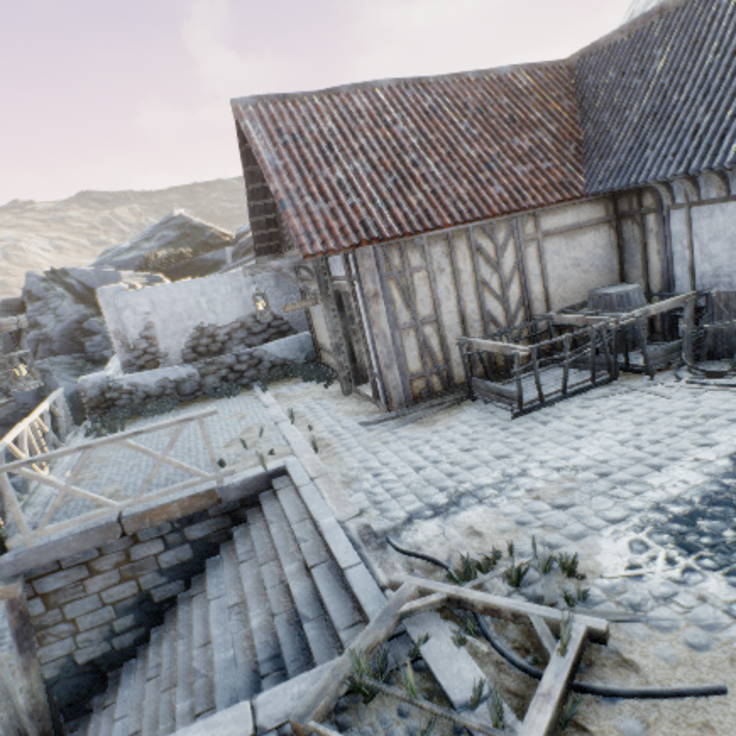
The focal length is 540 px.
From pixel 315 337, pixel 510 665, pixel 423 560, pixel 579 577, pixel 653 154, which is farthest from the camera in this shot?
pixel 315 337

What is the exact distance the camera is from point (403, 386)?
9337 mm

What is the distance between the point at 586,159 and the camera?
10.2 meters

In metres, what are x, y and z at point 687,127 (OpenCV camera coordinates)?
(4.89, -3.67, 8.11)

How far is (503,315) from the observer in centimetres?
979

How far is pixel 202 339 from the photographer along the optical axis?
14.6 m

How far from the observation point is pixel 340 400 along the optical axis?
11.1 meters

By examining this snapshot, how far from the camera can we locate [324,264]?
1092cm

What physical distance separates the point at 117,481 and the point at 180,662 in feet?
12.0

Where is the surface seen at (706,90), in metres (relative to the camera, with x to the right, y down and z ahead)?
(5.17, -4.23, 8.10)

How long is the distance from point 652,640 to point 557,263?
7621 mm

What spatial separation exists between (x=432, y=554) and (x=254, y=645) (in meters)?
2.32

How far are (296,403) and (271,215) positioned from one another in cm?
458

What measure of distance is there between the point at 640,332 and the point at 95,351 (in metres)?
19.2

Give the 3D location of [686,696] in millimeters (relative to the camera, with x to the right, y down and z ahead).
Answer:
(1893, 1953, 3108)

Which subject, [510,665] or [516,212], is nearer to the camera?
[510,665]

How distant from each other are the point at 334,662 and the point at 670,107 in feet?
31.0

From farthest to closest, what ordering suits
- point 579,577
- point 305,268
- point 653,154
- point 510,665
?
point 305,268 → point 653,154 → point 579,577 → point 510,665

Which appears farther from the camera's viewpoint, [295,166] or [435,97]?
[435,97]

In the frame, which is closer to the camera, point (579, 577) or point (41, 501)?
point (579, 577)

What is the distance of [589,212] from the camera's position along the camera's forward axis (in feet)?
32.9

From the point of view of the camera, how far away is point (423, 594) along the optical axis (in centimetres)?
444

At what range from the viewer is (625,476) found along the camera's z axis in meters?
5.72
